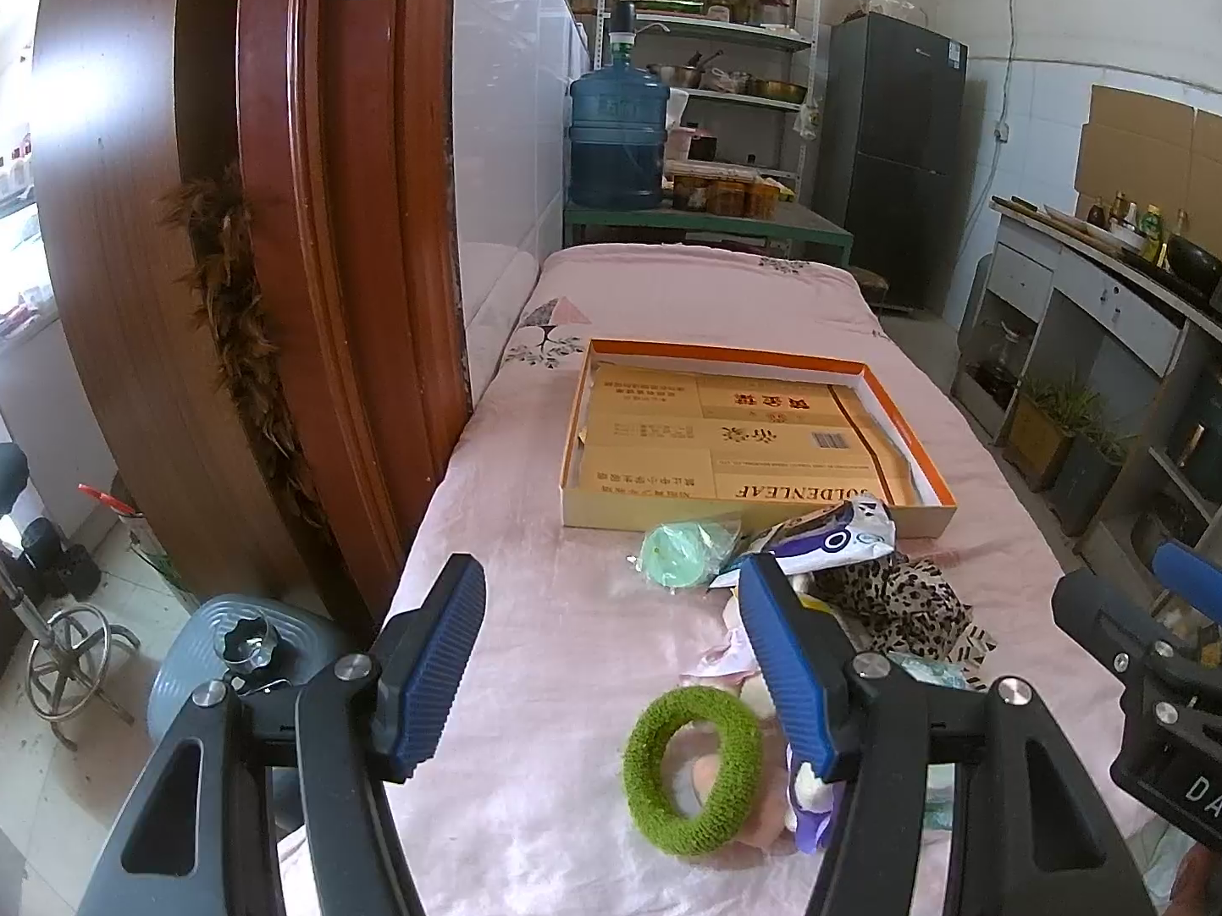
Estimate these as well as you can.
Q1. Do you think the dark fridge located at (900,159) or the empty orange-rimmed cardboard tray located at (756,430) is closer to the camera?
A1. empty orange-rimmed cardboard tray

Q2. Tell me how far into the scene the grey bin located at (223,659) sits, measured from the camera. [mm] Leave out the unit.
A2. 385

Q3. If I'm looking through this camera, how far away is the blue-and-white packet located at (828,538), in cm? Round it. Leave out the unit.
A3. 26

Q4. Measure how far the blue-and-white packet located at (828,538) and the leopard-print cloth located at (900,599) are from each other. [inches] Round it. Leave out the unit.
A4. 2

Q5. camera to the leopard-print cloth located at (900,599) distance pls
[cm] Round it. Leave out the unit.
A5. 24

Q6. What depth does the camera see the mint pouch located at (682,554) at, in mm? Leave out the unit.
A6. 288

